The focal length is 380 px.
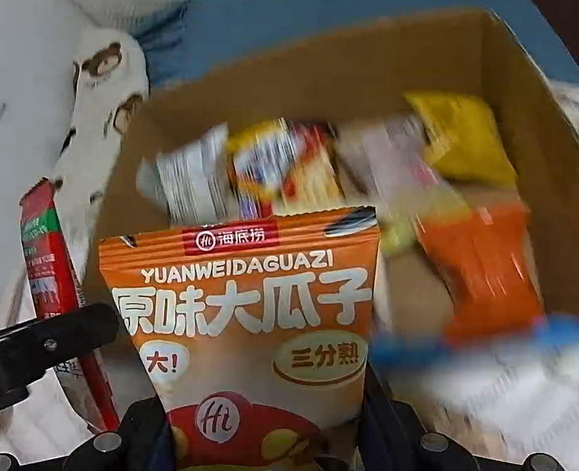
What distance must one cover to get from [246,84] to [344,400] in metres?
0.312

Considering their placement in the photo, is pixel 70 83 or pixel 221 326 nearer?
pixel 221 326

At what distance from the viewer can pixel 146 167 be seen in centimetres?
34.9

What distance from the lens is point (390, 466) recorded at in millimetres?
68

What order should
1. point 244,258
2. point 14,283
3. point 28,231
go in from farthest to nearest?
point 14,283 → point 28,231 → point 244,258

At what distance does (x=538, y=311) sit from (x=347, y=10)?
1.024m

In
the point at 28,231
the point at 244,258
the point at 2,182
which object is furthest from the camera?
the point at 2,182

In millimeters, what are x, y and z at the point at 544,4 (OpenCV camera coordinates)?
(1151, -1066, 1210)

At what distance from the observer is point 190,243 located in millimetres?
83

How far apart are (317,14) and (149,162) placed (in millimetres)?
910

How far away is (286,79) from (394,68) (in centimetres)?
9.7

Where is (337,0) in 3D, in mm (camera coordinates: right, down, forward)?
(149, -707, 998)

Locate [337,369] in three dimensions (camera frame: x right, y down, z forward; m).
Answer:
(0.011, 0.031, 0.087)

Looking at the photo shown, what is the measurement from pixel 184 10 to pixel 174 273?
63.61 inches

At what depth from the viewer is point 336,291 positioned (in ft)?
0.274

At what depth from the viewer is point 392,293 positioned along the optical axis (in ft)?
0.947

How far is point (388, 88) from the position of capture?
13.05 inches

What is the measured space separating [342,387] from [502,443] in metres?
0.226

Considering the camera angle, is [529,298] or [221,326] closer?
[221,326]

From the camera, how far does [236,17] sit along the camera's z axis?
1.173m

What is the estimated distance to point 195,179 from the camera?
35.3 centimetres

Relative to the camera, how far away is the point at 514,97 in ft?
0.848

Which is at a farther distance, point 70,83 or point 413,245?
point 70,83
